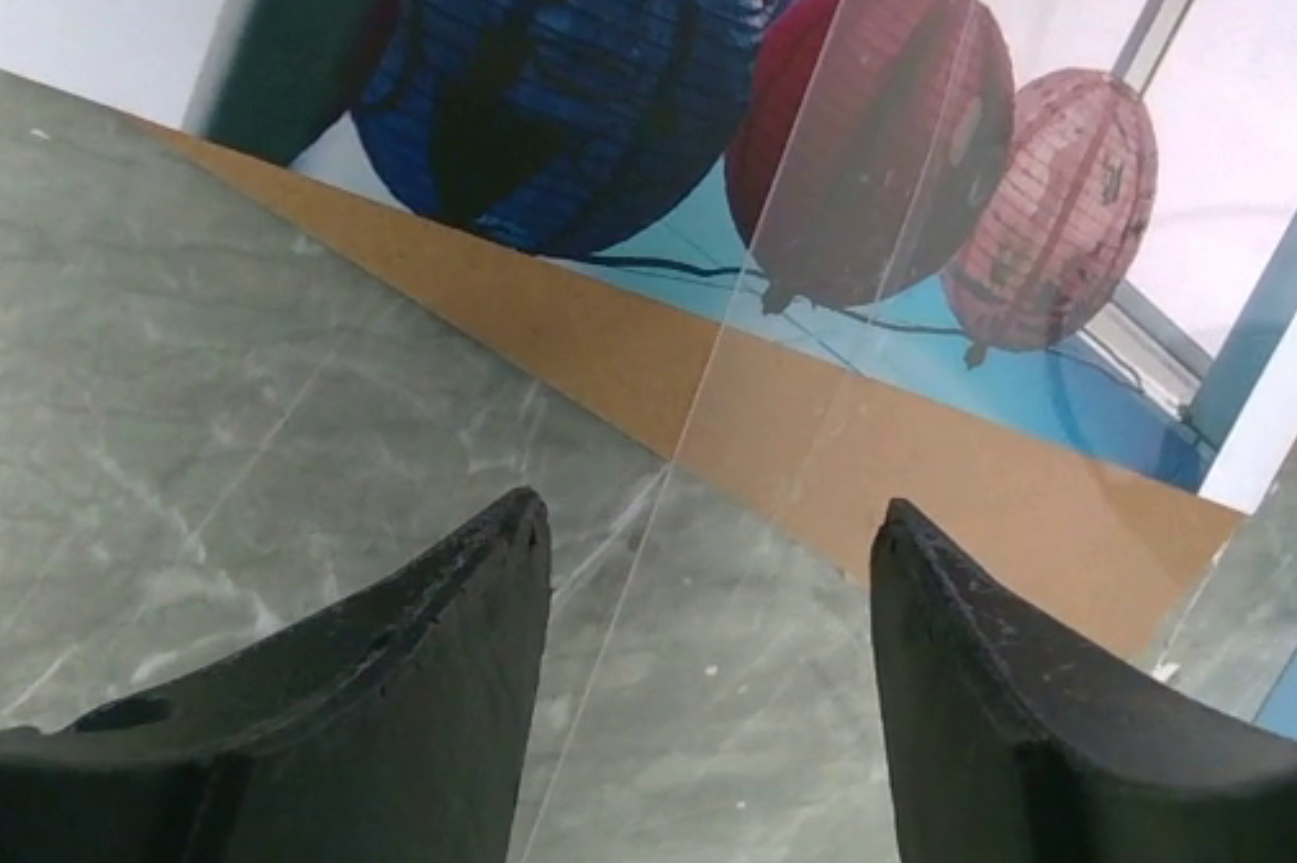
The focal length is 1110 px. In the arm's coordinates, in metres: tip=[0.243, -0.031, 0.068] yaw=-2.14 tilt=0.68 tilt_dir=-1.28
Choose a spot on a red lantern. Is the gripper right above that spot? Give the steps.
Red lantern: at (866, 152)
Going straight down, the gripper lands at: (573, 374)
Offset right in the picture ≈ 0.058 m
Offset up in the picture ≈ 0.034 m
Picture right, in the arm's axes = (cos(yaw), sin(yaw)) = (cos(-2.14), sin(-2.14)) = (-0.539, -0.842)
Picture up, in the arm's axes = (-sin(yaw), cos(yaw)) = (0.842, -0.539)
Move = offset right × picture right + offset up × picture up = 0.058 × (-0.539, -0.842) + 0.034 × (0.842, -0.539) = (-0.003, -0.067) m
Goal = tip + move = (0.243, -0.031) + (-0.003, -0.067) = (0.240, -0.098) m
Length of the move = √((-0.003)² + (-0.067)²) = 0.067 m
Lined up (within 0.02 m)? 0.067 ≥ 0.02, so no
